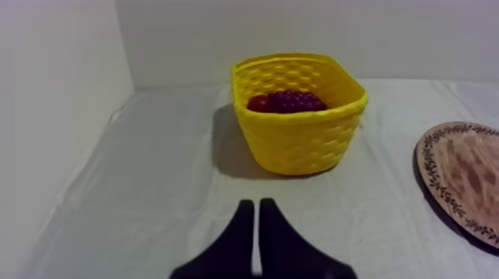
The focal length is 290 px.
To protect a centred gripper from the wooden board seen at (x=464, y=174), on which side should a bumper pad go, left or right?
Right
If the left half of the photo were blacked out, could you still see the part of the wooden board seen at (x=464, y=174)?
Yes
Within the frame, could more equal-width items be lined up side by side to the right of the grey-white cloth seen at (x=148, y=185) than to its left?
Yes
